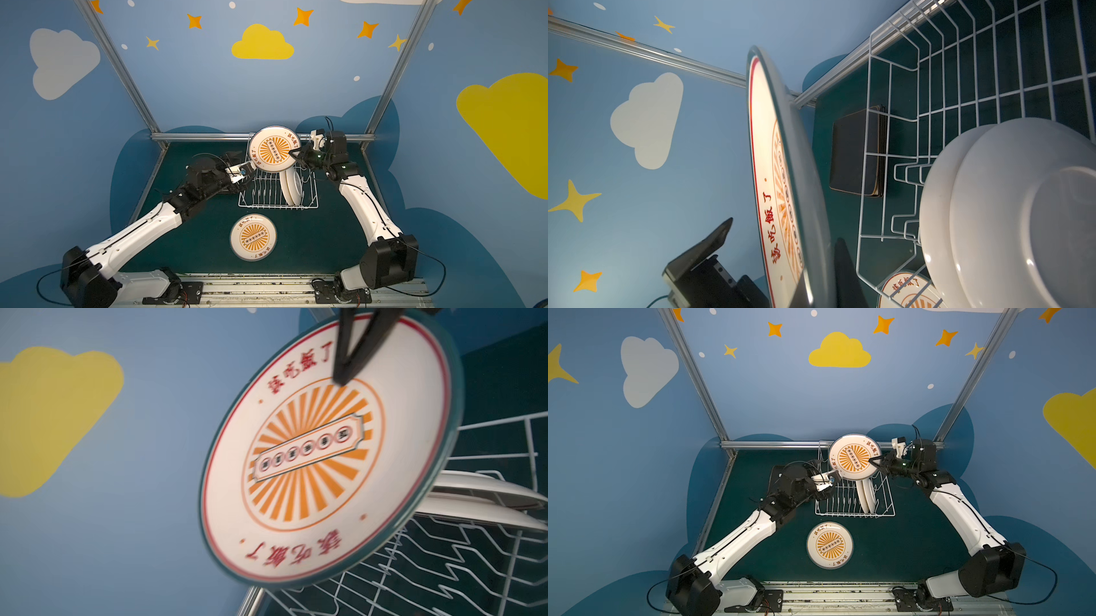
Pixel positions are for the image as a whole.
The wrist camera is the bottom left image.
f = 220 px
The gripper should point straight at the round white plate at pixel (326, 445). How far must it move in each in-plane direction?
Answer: right: 0.021 m and up: 0.044 m
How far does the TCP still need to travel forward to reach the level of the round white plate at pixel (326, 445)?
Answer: 0.093 m
